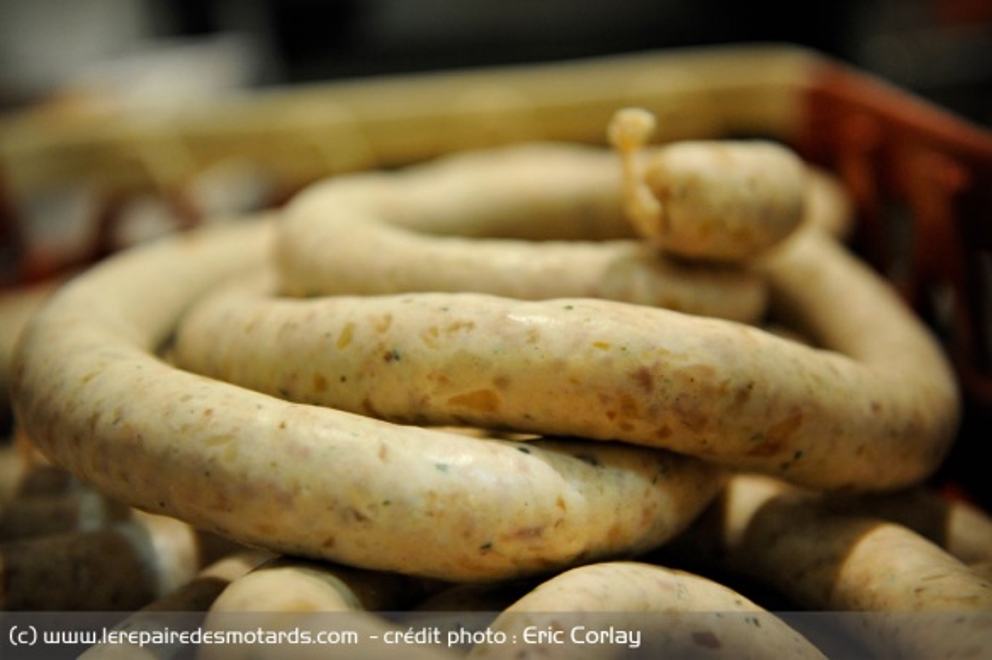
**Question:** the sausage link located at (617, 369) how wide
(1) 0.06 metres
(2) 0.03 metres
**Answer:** 2

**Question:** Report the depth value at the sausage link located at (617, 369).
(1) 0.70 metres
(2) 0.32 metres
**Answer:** 2

